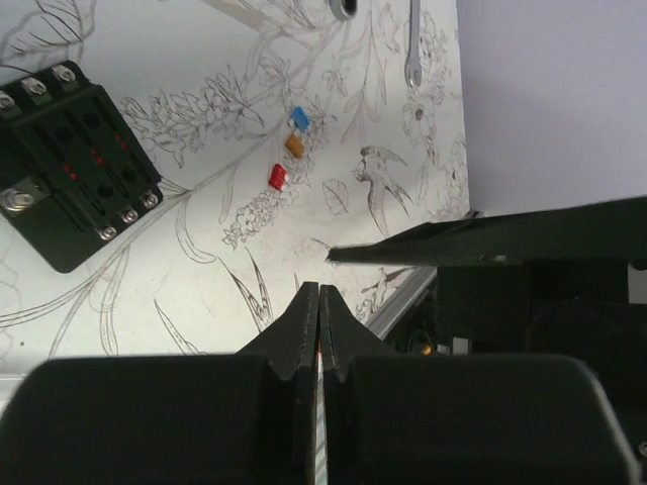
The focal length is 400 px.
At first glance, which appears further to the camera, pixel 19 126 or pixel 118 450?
pixel 19 126

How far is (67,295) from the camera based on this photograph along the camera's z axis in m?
0.21

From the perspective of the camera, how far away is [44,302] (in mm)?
199

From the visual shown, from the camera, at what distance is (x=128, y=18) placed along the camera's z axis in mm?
220

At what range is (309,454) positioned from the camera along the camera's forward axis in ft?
0.22

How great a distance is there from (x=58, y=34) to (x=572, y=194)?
0.70 metres

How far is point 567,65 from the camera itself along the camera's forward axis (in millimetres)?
560

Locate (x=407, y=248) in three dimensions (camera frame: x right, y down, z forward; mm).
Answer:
(34, 2, 160)

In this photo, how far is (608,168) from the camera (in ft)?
1.96

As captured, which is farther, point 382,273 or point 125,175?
point 382,273

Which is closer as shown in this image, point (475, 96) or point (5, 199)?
point (5, 199)

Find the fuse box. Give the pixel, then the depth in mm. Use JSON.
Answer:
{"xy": [71, 163], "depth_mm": 185}

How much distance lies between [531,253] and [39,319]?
0.23 metres

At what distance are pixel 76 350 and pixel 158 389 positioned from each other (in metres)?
0.22

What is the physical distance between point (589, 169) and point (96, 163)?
673mm

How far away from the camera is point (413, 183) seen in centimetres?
51.9

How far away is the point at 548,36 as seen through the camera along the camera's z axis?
1.826 feet

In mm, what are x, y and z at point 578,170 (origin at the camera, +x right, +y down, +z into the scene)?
(401, -116, 617)
